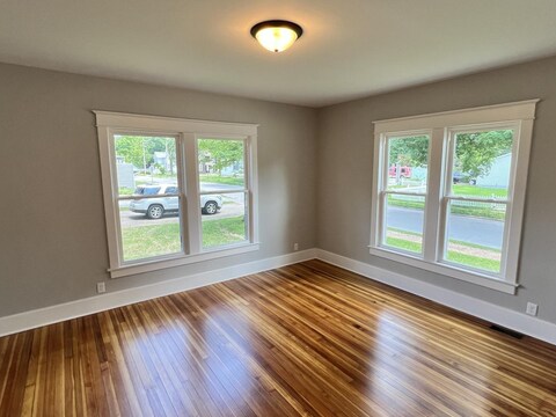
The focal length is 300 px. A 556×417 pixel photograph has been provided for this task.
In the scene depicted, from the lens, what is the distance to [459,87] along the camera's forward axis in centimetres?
323

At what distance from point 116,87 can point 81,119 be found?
20.1 inches

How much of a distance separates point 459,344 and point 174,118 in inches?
150

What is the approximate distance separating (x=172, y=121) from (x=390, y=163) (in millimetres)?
2884

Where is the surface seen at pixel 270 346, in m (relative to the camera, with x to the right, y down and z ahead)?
(-0.07, 1.24, 2.68)

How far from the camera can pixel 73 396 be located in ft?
6.88

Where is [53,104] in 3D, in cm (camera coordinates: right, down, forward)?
(-219, -101, 292)

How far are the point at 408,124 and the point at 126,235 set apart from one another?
3.65m

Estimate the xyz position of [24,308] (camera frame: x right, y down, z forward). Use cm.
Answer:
(-250, 99, 295)

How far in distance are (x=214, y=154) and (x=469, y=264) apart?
3.36 metres

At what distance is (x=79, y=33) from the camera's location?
2.12 metres

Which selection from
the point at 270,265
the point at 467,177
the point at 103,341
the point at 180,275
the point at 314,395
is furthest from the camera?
the point at 270,265

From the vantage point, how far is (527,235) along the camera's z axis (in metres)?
2.87

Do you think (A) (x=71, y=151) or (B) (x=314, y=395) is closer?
(B) (x=314, y=395)

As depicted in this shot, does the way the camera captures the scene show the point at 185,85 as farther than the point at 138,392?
Yes

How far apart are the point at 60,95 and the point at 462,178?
4283 millimetres

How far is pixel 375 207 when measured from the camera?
13.8 ft

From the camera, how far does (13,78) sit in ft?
8.94

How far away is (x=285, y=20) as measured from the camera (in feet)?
6.45

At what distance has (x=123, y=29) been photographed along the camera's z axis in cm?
207

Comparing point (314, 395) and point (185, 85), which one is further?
point (185, 85)

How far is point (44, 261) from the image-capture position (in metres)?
3.01

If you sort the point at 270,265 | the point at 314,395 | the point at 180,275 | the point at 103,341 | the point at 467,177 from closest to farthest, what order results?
the point at 314,395, the point at 103,341, the point at 467,177, the point at 180,275, the point at 270,265
